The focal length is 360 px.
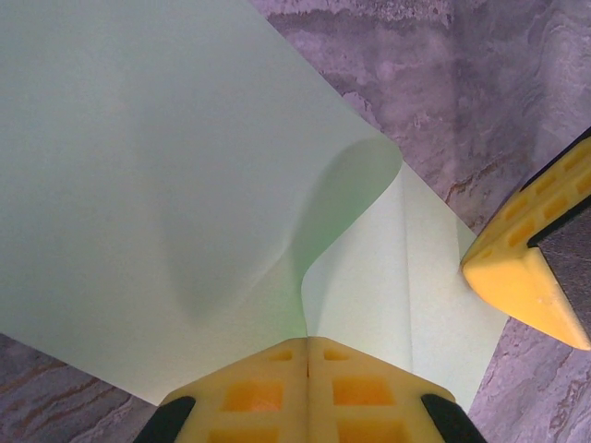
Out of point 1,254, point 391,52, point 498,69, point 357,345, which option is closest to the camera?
point 1,254

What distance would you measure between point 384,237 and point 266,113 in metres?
0.049

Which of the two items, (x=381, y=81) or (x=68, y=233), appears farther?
(x=381, y=81)

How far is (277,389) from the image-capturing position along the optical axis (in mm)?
70

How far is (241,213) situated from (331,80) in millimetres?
50

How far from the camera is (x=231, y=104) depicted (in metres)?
0.097

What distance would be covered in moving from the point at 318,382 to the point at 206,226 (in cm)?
4.8

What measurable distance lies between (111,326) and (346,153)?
3.15 inches

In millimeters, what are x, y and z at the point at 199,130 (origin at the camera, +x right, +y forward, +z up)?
(-26, 94, 24)

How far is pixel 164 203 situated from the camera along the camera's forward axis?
9.0 centimetres

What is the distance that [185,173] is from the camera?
0.302 feet

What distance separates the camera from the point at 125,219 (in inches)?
3.39

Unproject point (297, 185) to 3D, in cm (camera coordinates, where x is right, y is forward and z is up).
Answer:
(-0.1, 10.6, 1.1)

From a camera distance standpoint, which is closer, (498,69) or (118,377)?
(118,377)

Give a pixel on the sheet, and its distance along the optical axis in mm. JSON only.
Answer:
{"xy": [138, 166], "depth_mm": 87}

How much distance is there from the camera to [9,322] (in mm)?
77

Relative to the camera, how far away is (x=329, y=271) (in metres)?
0.098

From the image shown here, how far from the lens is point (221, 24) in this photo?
0.096 meters
